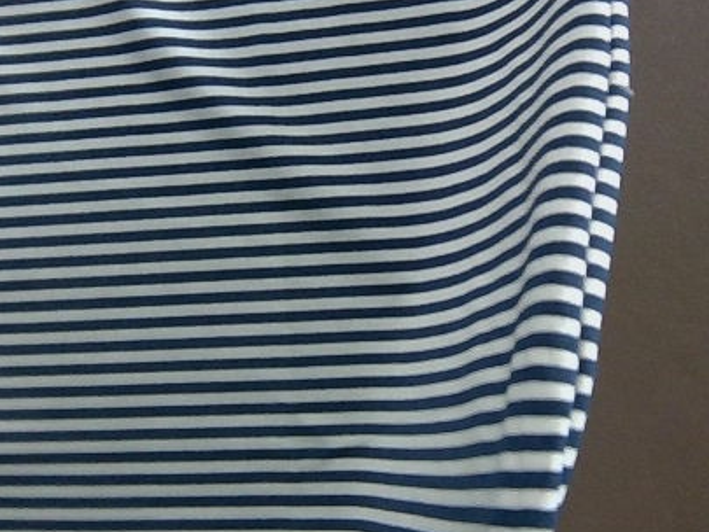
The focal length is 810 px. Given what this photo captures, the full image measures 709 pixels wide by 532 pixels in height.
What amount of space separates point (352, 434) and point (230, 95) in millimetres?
100

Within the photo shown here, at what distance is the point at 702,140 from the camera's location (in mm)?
211

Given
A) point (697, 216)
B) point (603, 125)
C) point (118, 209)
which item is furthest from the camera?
point (118, 209)

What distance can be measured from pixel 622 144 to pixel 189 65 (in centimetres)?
12.4

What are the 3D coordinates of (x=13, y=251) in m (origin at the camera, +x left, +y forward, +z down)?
(0.096, 0.240, -0.005)

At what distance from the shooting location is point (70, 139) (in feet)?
0.80

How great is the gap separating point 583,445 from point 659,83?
0.332ft

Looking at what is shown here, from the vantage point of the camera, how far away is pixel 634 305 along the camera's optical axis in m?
0.21

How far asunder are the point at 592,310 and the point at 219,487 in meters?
0.10

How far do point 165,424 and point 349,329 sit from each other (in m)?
0.05

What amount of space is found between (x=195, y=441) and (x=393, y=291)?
64 millimetres

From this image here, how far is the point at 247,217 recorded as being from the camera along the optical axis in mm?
226

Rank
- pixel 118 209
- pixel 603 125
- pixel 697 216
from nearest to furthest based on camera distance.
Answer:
pixel 603 125
pixel 697 216
pixel 118 209

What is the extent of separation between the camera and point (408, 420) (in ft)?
0.67

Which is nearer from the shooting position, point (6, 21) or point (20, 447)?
point (20, 447)

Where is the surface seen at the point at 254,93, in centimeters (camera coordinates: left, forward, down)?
(2.8, 23.2, -4.9)

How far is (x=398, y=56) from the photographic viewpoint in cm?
22.5

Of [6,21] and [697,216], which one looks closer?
[697,216]

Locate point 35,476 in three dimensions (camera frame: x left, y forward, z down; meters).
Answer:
(0.083, 0.228, 0.055)

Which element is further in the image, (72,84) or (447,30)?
(72,84)

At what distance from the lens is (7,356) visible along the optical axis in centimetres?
23.5

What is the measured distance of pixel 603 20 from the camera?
19.4 centimetres

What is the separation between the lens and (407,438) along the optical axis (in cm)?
20.3
